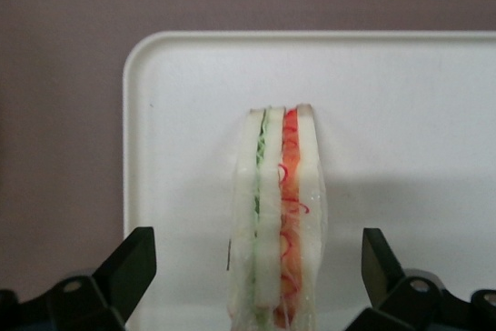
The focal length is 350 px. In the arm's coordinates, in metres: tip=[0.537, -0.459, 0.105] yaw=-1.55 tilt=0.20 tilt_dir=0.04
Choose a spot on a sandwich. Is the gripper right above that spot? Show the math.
Sandwich: pixel (279, 216)
Going straight down, the gripper lands at: (264, 221)
Error right in the image ≈ 0.008 m
Error up in the image ≈ 0.002 m
Image right, in the arm's axes = (cos(yaw), sin(yaw)) = (cos(-1.55), sin(-1.55)) = (0.021, -1.000)
Image up, in the arm's axes = (-sin(yaw), cos(yaw)) = (1.000, 0.021)
Move = error right * image right + error up * image up = 0.008 * (0.021, -1.000) + 0.002 * (1.000, 0.021) = (0.002, -0.008) m
Goal = tip + move = (0.537, -0.459) + (0.002, -0.008) = (0.539, -0.467) m
Length of the move = sqrt(0.002^2 + (-0.008)^2) = 0.008 m
Lined up (within 0.02 m)? 0.008 < 0.02, so yes
